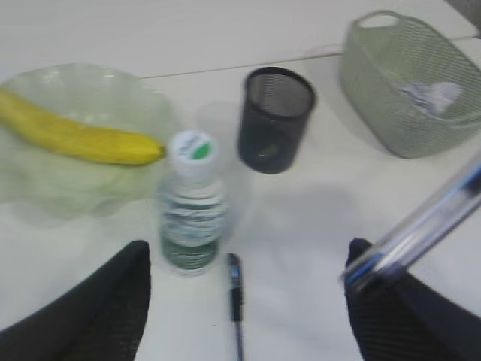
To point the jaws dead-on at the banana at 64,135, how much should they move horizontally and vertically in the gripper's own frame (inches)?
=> 7.9 inches to the left / 1.7 inches down
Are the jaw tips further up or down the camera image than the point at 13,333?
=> up
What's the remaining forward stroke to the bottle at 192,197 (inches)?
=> 5.7 inches
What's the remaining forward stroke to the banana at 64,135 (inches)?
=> 11.8 inches
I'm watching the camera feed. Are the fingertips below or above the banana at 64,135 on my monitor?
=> below
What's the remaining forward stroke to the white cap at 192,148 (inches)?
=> 5.2 inches
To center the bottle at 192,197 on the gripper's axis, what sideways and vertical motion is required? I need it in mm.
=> 39 millimetres to the left / 44 millimetres down
